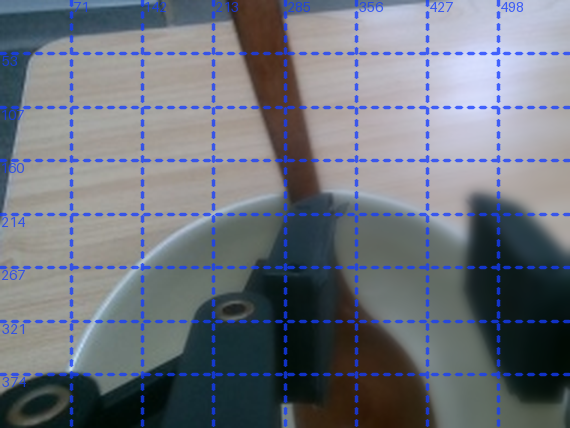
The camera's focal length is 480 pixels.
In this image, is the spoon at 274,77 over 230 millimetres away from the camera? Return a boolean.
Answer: False
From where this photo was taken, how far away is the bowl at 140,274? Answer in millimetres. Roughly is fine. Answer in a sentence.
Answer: The z-distance from the camera to the bowl at 140,274 is 135 millimetres.
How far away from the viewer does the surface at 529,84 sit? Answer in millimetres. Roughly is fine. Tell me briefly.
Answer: The surface at 529,84 is at a depth of 290 millimetres.
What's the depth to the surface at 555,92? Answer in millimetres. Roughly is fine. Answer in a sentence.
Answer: In camera coordinates, the surface at 555,92 has a depth of 283 millimetres.
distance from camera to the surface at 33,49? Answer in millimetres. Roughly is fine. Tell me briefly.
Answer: The surface at 33,49 sits 1350 millimetres from the camera.
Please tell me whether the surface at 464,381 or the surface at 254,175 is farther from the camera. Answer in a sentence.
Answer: Comparing the surface at 464,381 with the surface at 254,175, the object at greater depth is the surface at 254,175.
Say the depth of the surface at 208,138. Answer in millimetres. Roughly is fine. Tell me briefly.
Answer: The depth at the surface at 208,138 is 266 millimetres.
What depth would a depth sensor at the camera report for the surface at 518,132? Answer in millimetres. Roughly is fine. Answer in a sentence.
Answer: The camera is separated from the surface at 518,132 by 262 millimetres.
